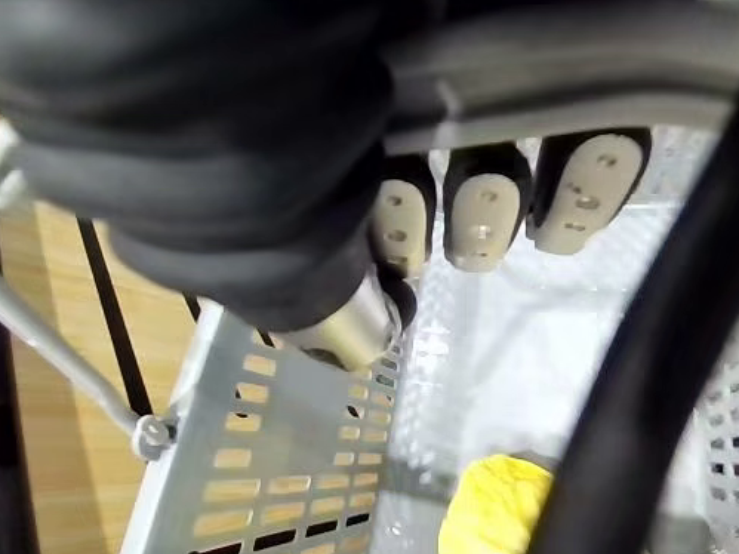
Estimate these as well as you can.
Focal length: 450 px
Give me the range from the camera to pixel (547, 339).
320 mm

Camera-to-pixel (415, 120) range?
74 mm

Range to pixel (240, 45)?
48 mm

Could you tell me how far apart pixel (430, 539) and pixel (231, 538) really are?
151 mm

